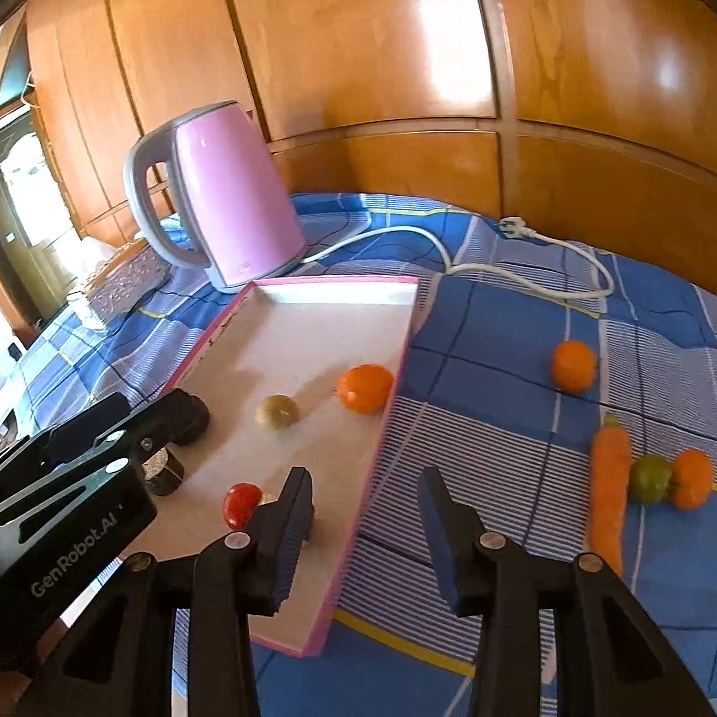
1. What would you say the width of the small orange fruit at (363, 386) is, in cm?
3.4
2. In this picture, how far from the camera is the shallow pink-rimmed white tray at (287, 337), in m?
0.309
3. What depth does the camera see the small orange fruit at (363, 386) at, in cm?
21.8
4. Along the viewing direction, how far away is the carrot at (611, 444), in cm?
16.3
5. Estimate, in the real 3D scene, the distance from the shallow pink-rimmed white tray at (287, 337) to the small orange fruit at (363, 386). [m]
0.124
